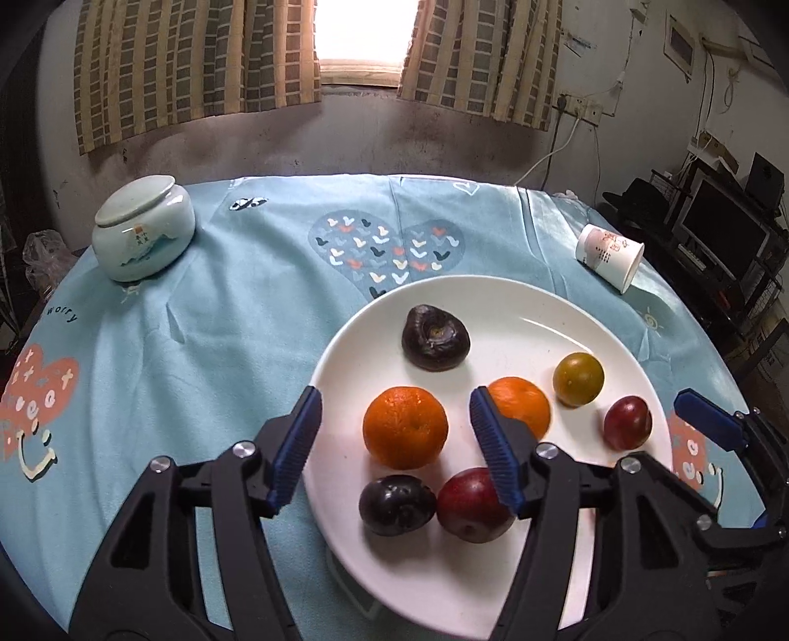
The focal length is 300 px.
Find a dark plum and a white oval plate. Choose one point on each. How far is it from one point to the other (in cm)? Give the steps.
Dark plum: pixel (437, 343), depth ≈ 19.6 cm
White oval plate: pixel (521, 339), depth ≈ 23.3 cm
Difference in the image plane ≈ 7.7 cm
Depth difference = 23.3 − 19.6 = 3.7 cm
Distance = √(difference in the image plane² + depth difference²) = √(7.7² + 3.7²) = 8.5 cm
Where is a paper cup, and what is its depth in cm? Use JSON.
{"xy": [606, 252], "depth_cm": 30.1}
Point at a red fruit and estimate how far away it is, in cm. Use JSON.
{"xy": [469, 510], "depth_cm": 11.0}
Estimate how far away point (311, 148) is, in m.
0.79
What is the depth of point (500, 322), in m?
0.24
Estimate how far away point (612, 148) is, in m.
0.84
